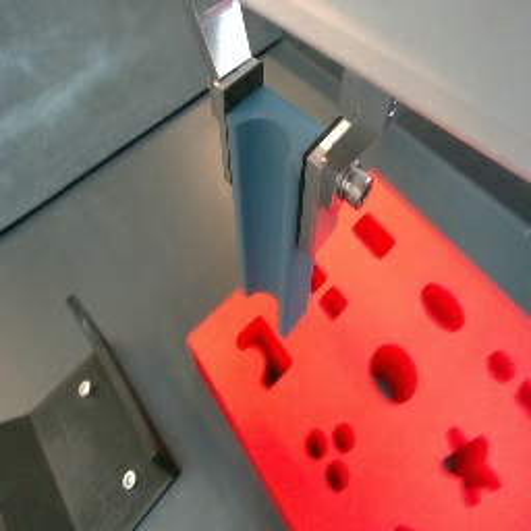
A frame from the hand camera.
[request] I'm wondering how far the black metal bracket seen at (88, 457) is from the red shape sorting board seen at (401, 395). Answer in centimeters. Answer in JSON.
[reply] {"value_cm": 26.1}
